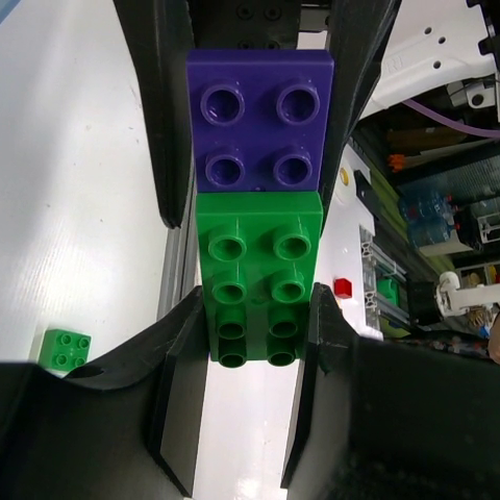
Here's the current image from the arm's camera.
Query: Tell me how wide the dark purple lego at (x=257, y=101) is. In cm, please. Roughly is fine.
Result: Around 3 cm
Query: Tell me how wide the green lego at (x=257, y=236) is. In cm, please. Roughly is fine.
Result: Around 3 cm
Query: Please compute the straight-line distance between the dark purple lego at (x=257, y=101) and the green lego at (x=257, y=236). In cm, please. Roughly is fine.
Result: Around 3 cm
